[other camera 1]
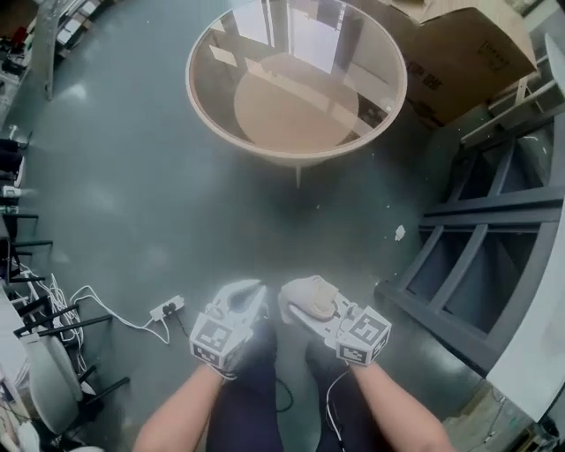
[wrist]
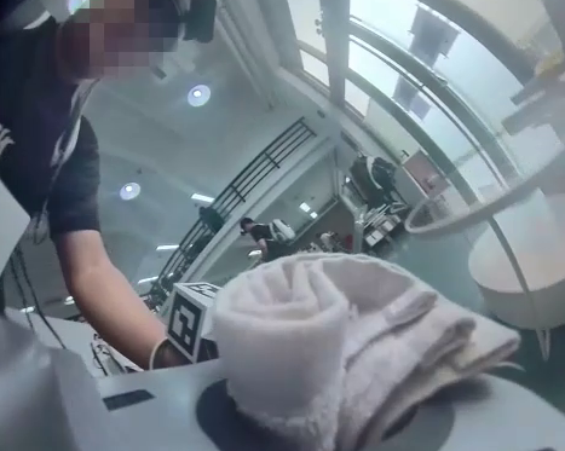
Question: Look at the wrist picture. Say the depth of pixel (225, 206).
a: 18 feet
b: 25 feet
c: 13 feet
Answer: a

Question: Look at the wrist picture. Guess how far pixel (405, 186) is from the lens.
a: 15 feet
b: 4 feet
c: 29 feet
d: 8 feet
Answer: d

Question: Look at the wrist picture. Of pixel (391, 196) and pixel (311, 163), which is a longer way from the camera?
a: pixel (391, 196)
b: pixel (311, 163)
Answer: b

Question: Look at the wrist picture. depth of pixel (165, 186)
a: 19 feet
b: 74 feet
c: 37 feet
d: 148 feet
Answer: a

